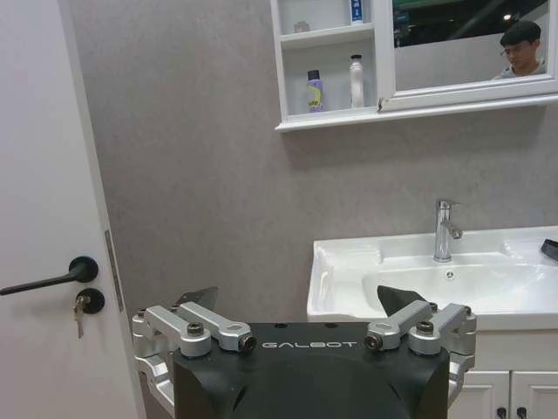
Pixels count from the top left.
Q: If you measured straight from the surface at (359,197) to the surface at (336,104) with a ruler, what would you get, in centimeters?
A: 27.9
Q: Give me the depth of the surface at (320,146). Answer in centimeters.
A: 101.0
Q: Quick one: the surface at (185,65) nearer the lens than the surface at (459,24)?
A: No.
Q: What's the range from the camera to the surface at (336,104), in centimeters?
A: 97.4
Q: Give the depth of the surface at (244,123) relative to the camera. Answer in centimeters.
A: 102.8
